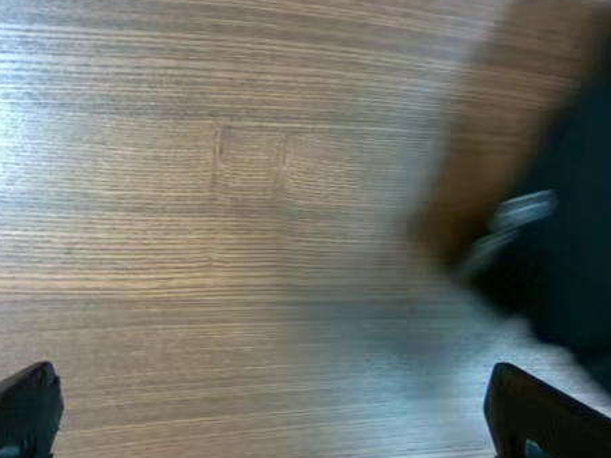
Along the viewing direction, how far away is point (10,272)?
Approx. 22.5 cm.

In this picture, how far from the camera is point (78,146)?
Approx. 22.1 cm.

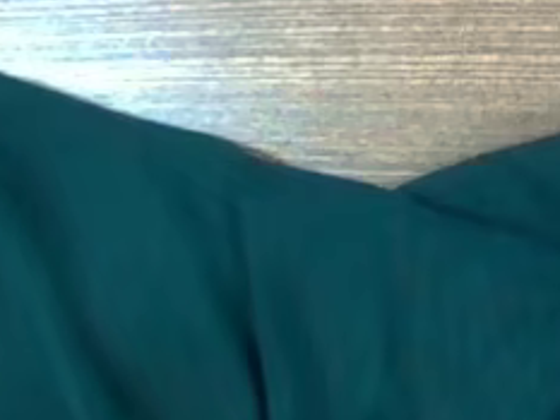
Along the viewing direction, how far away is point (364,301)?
Approx. 26.7 cm.

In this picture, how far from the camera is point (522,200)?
Approx. 25.7 cm.

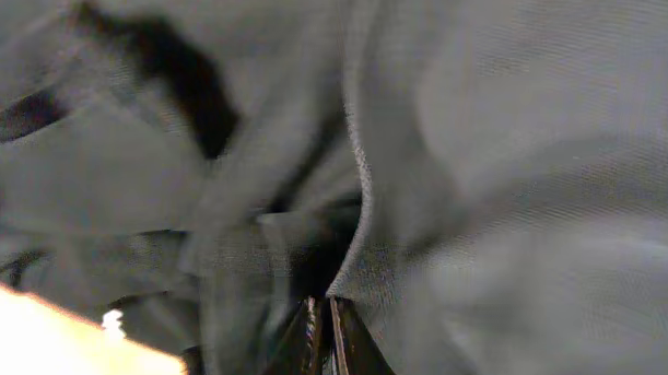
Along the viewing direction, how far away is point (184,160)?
Approx. 11.6 cm.

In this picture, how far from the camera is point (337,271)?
Approx. 10.9 cm.

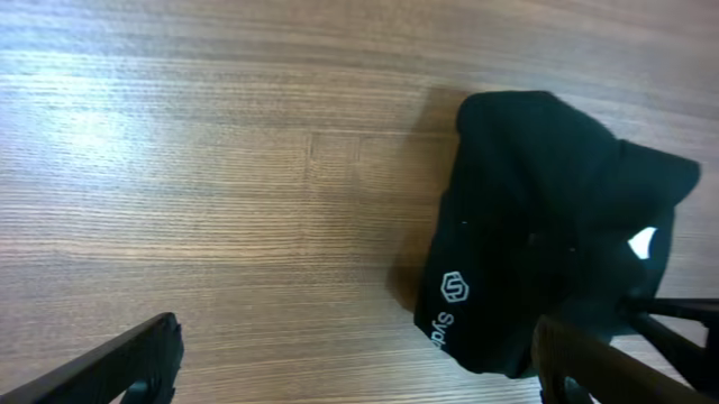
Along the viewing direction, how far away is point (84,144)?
Approx. 23.4 cm.

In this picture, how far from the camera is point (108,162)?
Approx. 23.9 cm.

